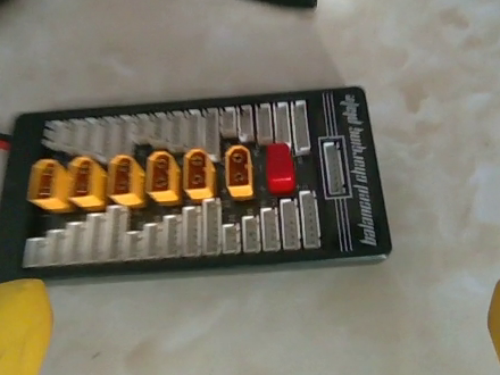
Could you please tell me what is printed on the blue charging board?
The board is black; it reads "balanced charging plate".
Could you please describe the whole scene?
A charging board fitted with rows of white sockets, a line of yellow connectors and one red part lies on a pale, marbled surface. Yellow gripper fingertips show at the lower left and right edges, and a dark object is partly visible at the top.
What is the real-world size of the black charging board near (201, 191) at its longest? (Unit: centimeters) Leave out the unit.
14.1
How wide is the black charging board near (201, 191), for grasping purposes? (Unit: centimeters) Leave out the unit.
6.5
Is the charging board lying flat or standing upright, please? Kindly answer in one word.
Flat
